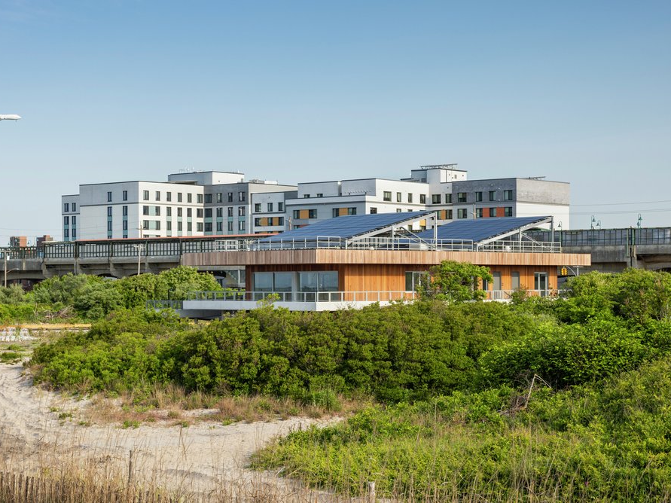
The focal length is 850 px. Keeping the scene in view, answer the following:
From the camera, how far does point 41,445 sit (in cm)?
1835

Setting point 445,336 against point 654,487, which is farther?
point 445,336

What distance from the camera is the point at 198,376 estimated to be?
26.3m

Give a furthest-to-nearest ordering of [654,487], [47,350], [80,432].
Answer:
[47,350] > [80,432] > [654,487]

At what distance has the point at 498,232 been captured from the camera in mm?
53538

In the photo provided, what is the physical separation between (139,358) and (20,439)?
784 centimetres

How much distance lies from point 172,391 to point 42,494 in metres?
12.0

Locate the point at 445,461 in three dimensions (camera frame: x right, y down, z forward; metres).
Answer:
(2.08, 3.99, 16.15)

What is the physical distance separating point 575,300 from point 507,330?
11312mm

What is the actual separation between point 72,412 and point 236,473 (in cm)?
861

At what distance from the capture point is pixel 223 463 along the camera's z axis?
1705 cm

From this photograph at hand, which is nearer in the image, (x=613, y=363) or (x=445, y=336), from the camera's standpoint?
(x=613, y=363)

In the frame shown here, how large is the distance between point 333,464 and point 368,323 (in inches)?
424

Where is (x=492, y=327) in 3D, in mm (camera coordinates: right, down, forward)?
(5353, 2601, 29005)

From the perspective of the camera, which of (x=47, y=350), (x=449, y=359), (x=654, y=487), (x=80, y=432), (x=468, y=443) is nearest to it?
(x=654, y=487)

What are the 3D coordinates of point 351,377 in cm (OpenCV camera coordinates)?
(48, 381, 2569)

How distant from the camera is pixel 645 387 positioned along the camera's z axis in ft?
63.9

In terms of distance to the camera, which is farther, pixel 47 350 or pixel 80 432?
pixel 47 350

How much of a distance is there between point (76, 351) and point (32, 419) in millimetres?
7260

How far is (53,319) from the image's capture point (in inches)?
2217

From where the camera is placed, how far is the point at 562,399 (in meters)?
20.8

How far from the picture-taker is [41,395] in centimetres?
2639

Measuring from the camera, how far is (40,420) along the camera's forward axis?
76.0 feet
